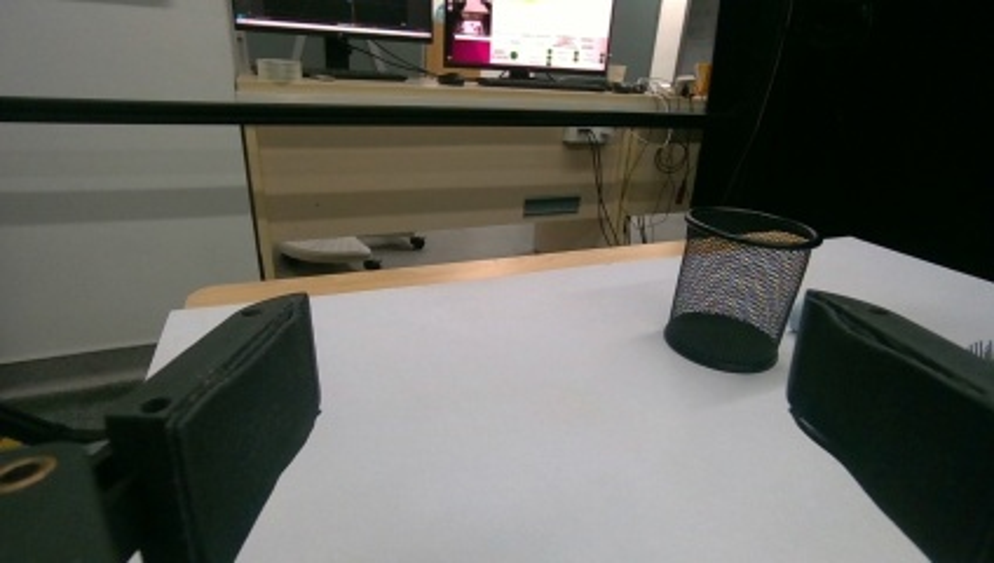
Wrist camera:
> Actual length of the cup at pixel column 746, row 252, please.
approximately 124 millimetres
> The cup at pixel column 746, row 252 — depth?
approximately 327 millimetres
